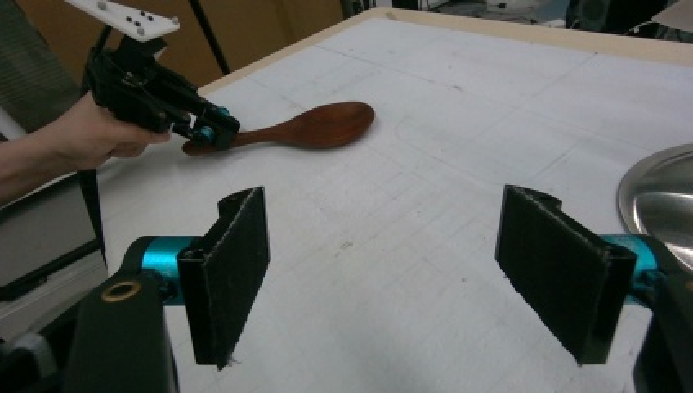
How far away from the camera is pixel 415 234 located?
0.25 meters

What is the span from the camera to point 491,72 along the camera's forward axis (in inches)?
15.44

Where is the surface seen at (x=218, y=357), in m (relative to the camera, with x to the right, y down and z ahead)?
(-0.026, 0.032, 0.070)

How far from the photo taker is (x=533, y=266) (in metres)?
0.09

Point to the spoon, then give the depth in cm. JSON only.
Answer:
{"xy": [303, 126], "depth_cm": 37.5}

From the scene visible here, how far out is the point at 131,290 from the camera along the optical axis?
63mm

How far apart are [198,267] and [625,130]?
328 millimetres

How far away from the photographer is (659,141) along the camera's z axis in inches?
10.17

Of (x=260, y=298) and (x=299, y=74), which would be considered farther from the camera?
(x=299, y=74)

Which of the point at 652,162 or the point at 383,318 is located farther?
the point at 652,162

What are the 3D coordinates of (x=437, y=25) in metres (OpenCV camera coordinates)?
(0.151, -0.285, 0.593)

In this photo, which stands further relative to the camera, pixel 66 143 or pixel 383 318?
pixel 66 143

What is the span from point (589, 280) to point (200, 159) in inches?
15.75

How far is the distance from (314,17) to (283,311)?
210.2 cm

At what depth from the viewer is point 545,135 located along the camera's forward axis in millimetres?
294

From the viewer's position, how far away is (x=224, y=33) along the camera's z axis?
72.13 inches

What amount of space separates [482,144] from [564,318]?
0.810 feet

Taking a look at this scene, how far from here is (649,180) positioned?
22.9 cm
